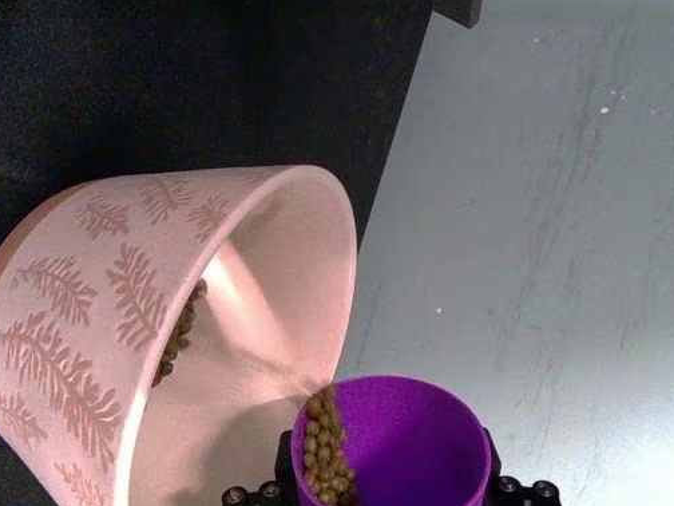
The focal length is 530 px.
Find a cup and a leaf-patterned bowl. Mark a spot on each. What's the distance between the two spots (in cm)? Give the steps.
Cup: pixel (416, 449), depth ≈ 16.6 cm
Leaf-patterned bowl: pixel (86, 288), depth ≈ 12.8 cm
Offset in the image plane ≈ 10.1 cm
Depth offset = 16.6 - 12.8 = 3.8 cm
Total distance = sqrt(offset in the image plane^2 + depth offset^2) = sqrt(10.1^2 + 3.8^2) = 10.8 cm
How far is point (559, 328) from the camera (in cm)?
68.4
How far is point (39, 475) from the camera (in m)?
0.141
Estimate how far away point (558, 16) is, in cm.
74.3
